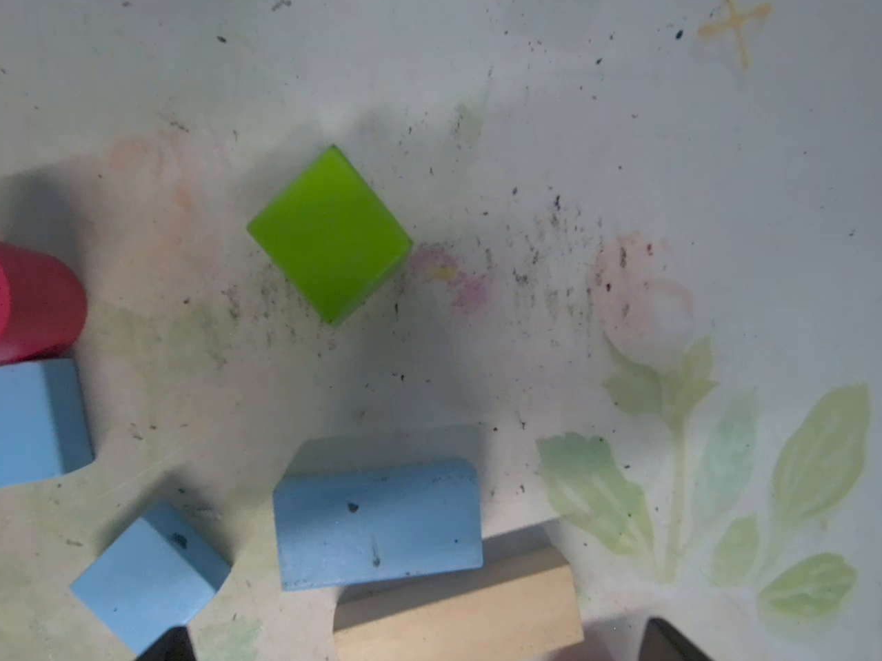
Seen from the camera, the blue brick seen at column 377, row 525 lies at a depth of 138 mm.
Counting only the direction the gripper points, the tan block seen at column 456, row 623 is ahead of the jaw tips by 35 mm.
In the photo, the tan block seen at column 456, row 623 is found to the right of the gripper.
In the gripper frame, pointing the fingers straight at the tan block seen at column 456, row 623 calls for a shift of 14 mm right and 40 mm down.
